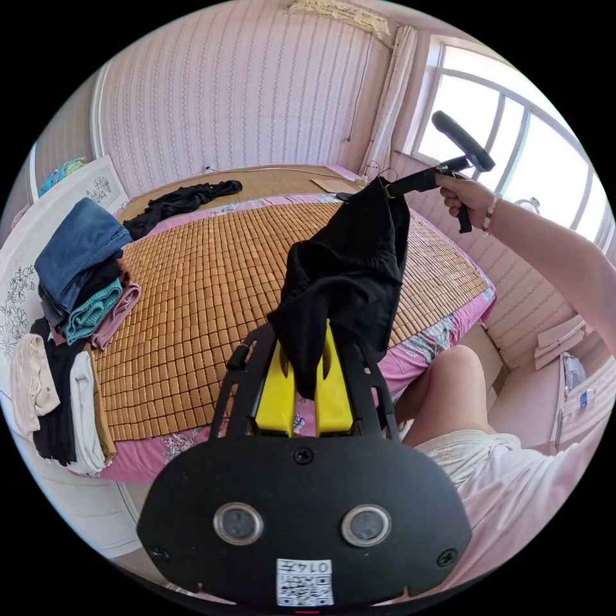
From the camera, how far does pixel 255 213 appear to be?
29.05 inches

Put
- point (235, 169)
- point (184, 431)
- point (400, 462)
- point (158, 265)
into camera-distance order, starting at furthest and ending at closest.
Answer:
point (235, 169)
point (158, 265)
point (184, 431)
point (400, 462)

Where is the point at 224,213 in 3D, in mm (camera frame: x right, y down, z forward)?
(-405, -484, 730)

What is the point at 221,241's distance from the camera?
1.965 feet

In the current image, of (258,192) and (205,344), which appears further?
(258,192)

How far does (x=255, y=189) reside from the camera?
934 mm

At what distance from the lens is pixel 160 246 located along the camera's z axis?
56.0 centimetres

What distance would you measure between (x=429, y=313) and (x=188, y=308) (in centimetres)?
72.9

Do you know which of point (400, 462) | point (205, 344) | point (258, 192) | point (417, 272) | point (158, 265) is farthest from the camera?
point (258, 192)

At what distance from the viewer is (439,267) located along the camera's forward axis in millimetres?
691

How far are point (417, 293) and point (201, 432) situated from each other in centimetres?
72.5

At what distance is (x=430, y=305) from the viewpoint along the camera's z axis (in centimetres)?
54.1

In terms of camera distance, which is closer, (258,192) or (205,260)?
(205,260)

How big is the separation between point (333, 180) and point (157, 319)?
1.463 metres

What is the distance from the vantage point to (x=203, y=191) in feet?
2.591

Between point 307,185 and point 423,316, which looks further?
point 307,185

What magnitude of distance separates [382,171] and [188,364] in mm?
2307

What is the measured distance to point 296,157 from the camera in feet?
4.612

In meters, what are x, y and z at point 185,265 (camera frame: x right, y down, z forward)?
(-0.419, -0.166, 0.510)

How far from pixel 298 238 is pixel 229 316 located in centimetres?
40.4

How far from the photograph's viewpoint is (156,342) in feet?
1.155

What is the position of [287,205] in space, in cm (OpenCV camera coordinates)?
(-11.1, -55.1, 81.6)

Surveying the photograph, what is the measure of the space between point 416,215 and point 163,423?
1604 millimetres
